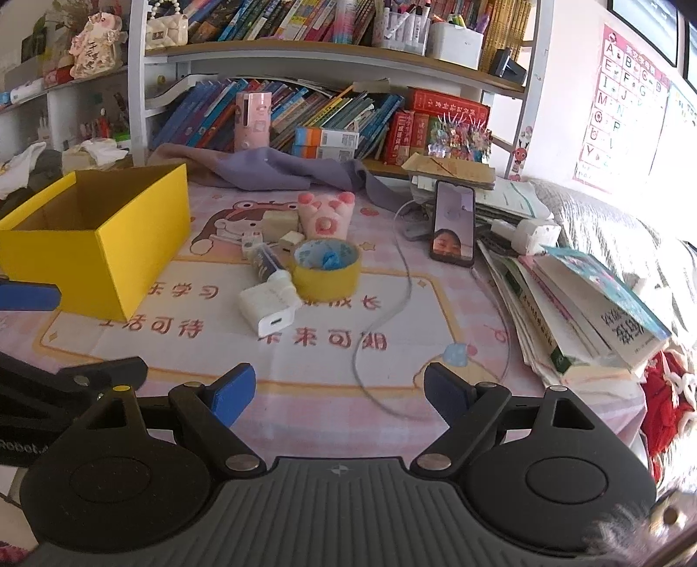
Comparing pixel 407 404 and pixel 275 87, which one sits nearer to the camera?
pixel 407 404

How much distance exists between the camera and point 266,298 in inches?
13.17

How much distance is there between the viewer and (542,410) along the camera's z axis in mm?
69

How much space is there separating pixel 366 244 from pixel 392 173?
31.3cm

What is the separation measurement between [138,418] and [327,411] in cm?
22.0

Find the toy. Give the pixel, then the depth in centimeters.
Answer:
(324,216), 43.4 centimeters

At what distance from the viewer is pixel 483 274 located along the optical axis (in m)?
0.476

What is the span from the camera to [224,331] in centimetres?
32.5

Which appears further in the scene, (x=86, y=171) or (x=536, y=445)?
(x=86, y=171)

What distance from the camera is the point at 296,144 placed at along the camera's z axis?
679 mm

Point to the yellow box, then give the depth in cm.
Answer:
(93, 240), 24.2 cm

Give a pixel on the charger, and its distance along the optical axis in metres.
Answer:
[268, 307], 0.324 metres

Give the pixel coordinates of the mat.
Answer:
[435,314]

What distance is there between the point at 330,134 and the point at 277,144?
0.141 metres

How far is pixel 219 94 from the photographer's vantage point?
2.163ft

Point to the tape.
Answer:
(326, 272)

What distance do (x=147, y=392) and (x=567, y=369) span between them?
43.8 cm

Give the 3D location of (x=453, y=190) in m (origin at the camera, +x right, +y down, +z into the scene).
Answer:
(0.205, -0.177, 0.530)

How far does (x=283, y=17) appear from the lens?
0.548 metres

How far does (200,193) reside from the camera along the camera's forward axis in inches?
23.94

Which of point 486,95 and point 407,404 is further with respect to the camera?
point 486,95

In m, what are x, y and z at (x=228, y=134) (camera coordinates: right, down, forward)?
(-0.273, -0.390, 0.714)
